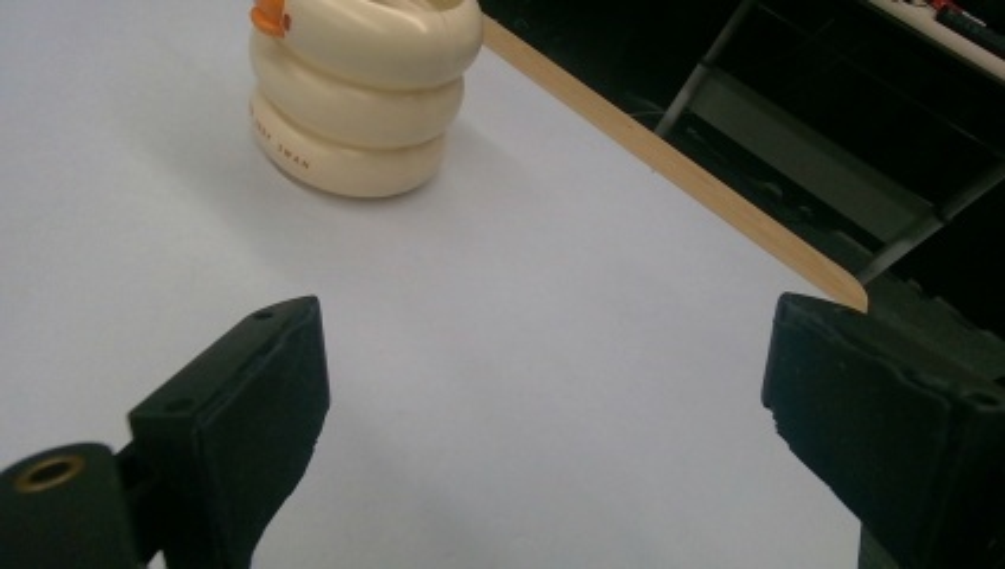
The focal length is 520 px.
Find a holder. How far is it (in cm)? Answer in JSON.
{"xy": [361, 98], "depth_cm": 22.0}
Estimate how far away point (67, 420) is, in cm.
16.4
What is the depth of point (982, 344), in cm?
193.8
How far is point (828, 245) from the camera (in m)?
1.919
